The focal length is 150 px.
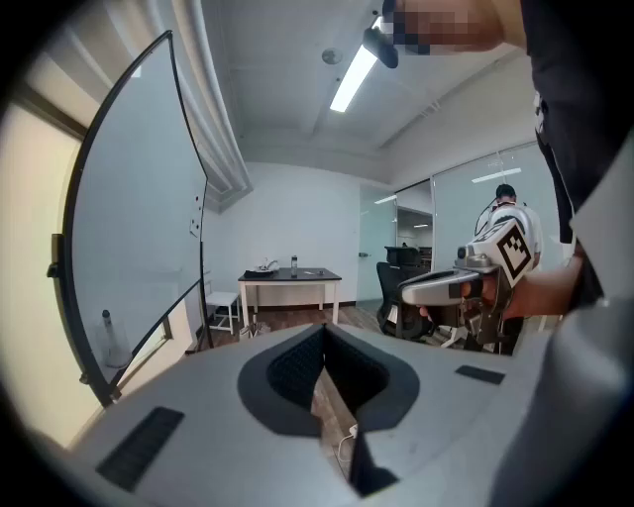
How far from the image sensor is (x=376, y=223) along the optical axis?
9.081ft

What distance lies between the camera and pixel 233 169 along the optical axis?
5.201 ft

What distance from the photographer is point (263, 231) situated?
2.244m

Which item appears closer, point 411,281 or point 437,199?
point 411,281

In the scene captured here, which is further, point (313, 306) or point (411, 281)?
point (313, 306)

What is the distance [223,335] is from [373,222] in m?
3.015

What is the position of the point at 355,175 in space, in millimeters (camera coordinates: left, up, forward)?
(-673, 1461, 2642)

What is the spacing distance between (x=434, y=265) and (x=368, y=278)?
1187 mm

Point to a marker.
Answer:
[107, 321]

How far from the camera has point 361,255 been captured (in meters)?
2.687

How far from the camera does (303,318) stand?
224.0cm

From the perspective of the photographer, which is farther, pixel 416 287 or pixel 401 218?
pixel 401 218

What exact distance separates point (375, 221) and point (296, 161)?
1824 mm

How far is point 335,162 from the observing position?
2.538 metres

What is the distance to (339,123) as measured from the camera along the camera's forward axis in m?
2.258

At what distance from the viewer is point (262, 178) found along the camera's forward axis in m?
2.209

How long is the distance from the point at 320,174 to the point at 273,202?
957 mm

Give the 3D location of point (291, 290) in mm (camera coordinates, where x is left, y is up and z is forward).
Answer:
(477, -657, 2458)
